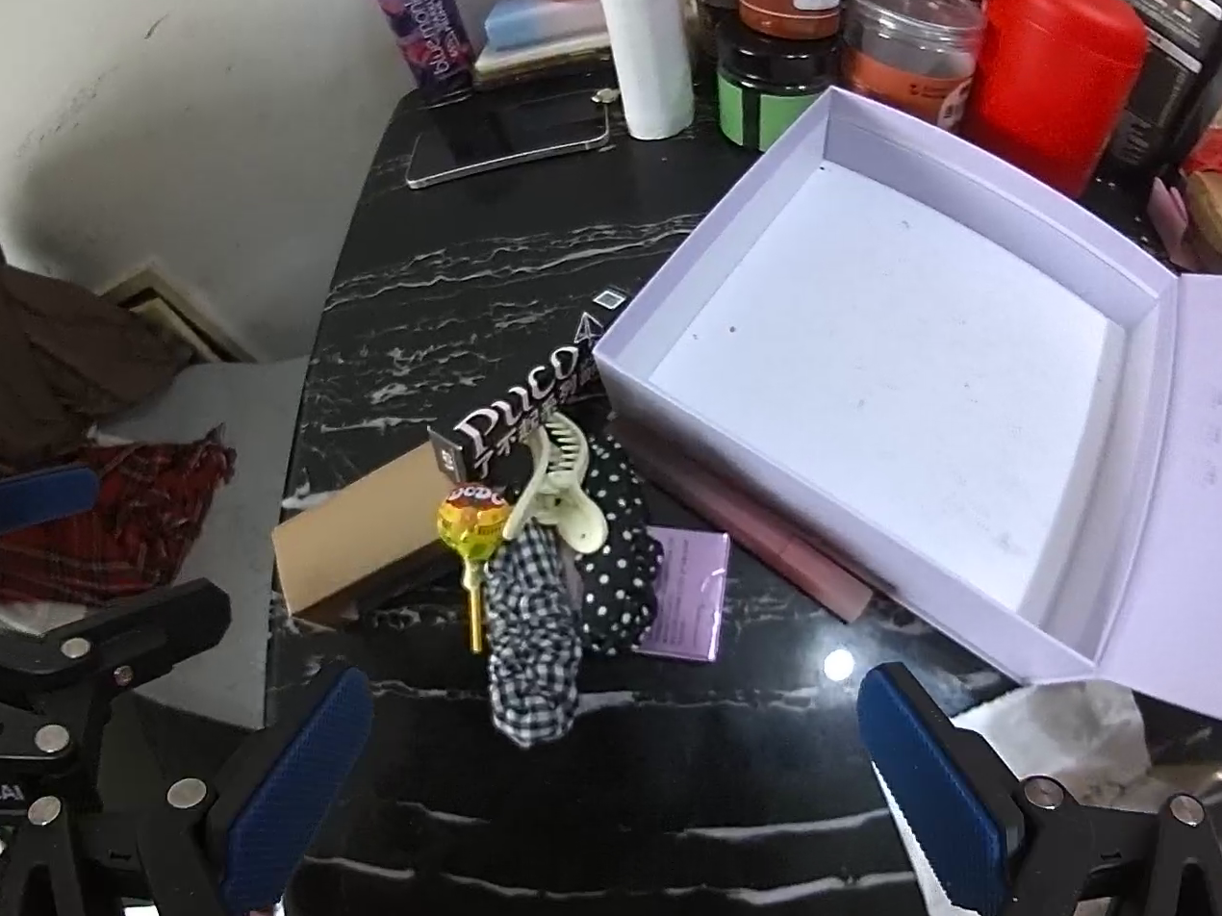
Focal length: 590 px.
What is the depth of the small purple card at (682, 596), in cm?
22.7
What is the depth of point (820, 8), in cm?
22.5
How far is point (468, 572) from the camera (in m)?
0.221
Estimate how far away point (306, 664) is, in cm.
25.4
